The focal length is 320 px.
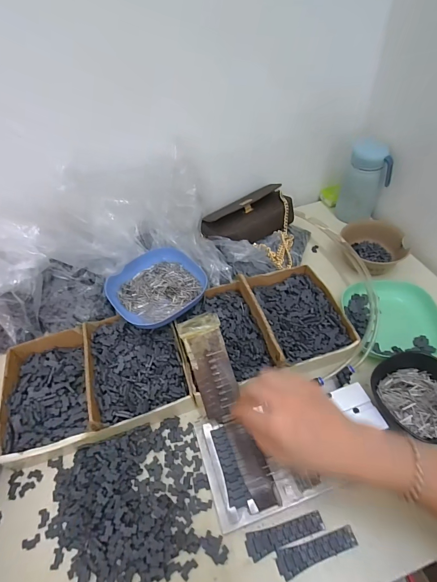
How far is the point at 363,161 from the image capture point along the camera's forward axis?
57.3 cm

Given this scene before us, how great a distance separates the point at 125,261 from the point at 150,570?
0.39m

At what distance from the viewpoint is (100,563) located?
1.086 feet

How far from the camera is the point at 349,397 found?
0.40 m

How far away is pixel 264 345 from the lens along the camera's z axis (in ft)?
1.50

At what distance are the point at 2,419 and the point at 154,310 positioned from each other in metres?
0.23

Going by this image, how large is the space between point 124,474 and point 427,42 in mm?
798

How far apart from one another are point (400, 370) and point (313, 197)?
436mm

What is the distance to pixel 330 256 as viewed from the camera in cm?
60.9

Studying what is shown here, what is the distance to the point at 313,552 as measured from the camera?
1.083 feet

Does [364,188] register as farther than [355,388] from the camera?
Yes

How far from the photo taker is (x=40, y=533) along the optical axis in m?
0.36

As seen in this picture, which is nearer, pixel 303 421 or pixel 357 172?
pixel 303 421

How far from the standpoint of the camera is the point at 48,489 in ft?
1.25

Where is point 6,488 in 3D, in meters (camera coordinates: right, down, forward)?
(-0.256, 0.239, 0.388)

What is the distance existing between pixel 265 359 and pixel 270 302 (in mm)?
103

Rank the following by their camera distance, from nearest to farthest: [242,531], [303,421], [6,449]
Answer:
[303,421] < [242,531] < [6,449]

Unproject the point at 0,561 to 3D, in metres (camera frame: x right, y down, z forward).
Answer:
(-0.234, 0.290, 0.344)

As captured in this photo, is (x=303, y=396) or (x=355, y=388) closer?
(x=303, y=396)

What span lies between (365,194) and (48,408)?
634 millimetres

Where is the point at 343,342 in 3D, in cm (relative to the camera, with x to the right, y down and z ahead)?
(17.5, 7.2, 45.0)

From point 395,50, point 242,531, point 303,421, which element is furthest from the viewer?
point 395,50

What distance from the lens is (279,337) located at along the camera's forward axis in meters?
0.46
